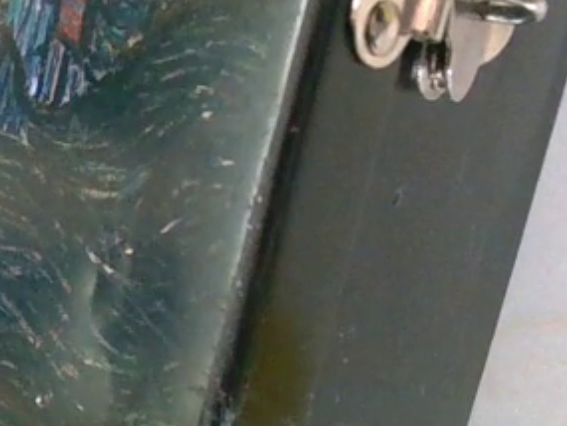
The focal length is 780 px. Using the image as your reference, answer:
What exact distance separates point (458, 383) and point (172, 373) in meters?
0.05

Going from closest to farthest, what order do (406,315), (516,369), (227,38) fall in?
1. (227,38)
2. (406,315)
3. (516,369)

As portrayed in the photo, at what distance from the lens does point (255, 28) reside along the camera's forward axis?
66mm

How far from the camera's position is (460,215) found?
0.312ft

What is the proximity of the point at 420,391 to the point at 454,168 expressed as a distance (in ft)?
0.10

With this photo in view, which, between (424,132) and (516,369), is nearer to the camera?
(424,132)

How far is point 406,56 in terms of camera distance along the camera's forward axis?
74mm

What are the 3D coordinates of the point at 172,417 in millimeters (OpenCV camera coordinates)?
(-10, 18, 70)

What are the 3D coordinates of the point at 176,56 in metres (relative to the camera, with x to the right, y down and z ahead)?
(-0.010, -0.014, 0.071)

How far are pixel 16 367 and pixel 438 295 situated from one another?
0.164 ft

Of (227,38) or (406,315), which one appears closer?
(227,38)

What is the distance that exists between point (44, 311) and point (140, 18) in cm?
3.3

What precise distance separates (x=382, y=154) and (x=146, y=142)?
23mm

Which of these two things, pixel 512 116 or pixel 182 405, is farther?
pixel 512 116

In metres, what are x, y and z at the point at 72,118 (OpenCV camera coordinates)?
(-0.022, -0.010, 0.079)

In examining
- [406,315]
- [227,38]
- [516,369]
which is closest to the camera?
[227,38]

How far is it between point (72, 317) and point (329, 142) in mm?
33

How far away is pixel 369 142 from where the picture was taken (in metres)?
0.07

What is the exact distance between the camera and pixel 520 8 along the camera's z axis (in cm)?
7.8

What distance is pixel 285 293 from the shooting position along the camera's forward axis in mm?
69

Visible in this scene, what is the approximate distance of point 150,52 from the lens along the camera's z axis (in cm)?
7.3

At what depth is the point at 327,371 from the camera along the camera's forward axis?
0.257ft

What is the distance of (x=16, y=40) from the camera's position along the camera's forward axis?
0.08 m
